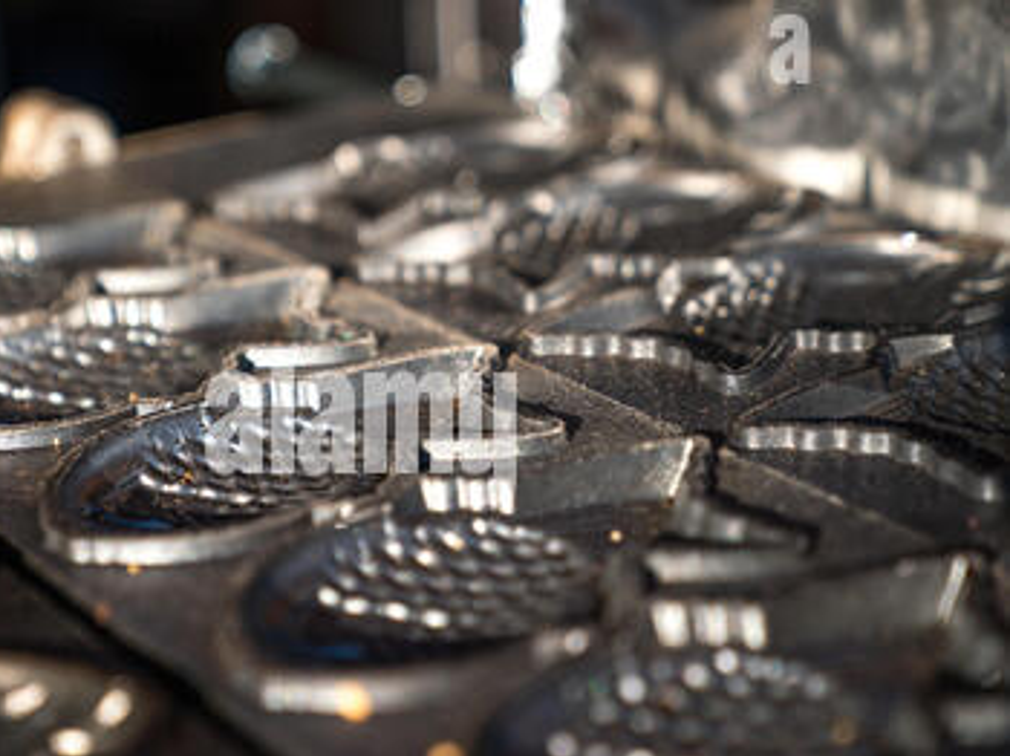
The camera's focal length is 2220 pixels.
The depth at the metal baking mold at (x=226, y=509) is 0.54 meters.
From the camera's viewpoint, the closer of the spot at (x=800, y=301) and the spot at (x=278, y=549) is the spot at (x=278, y=549).
The spot at (x=376, y=284) has a depth from the camera of 0.66 meters.
Measured in 3D, the distance from the spot at (x=745, y=298) to the metal baking mold at (x=226, y=509) is 0.19 meters.
